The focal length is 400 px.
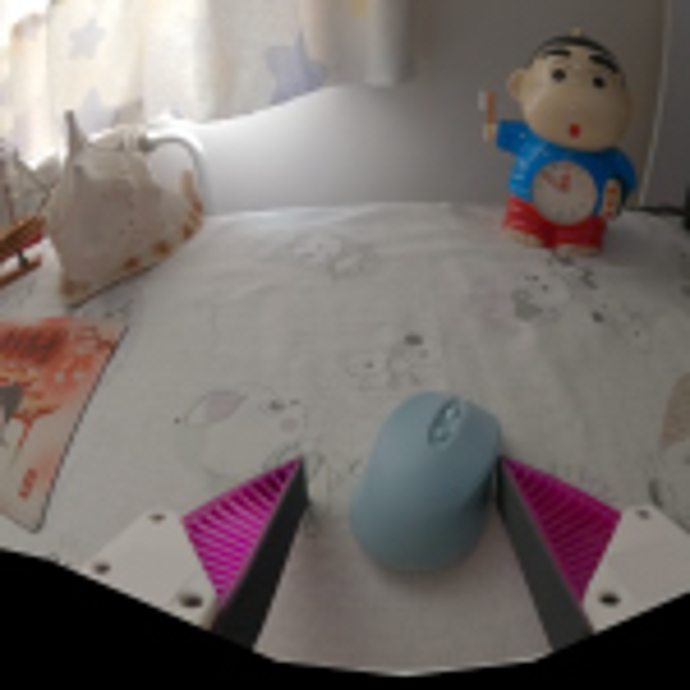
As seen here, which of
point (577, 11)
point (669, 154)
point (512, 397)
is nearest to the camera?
point (512, 397)

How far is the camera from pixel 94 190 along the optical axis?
1.006ft

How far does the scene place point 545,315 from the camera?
0.933 ft

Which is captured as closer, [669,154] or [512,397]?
[512,397]

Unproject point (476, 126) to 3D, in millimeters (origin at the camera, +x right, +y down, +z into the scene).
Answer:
(206, -357, 564)

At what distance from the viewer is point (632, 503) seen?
16.4 cm

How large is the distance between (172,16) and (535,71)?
0.52 m

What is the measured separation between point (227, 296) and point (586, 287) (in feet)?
1.03

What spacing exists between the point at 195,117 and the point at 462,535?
2.074 ft

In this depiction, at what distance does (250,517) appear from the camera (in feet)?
0.38

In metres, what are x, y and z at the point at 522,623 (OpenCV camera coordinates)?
(0.072, 0.129, 0.135)

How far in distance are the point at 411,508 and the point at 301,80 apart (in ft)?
1.86

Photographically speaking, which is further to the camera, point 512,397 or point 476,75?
point 476,75

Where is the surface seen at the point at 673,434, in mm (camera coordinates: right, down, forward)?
(204, 64, 187)

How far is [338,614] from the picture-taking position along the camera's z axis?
152 mm

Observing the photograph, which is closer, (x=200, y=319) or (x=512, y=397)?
(x=512, y=397)

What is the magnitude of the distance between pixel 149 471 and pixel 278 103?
0.49m

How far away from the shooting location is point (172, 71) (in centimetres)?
46.6

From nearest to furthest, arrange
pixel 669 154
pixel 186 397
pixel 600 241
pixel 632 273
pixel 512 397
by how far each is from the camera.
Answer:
pixel 512 397
pixel 186 397
pixel 632 273
pixel 600 241
pixel 669 154

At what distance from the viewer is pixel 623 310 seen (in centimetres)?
27.8

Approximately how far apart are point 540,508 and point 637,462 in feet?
0.42

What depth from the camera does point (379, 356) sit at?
0.27 m

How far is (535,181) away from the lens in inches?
12.59
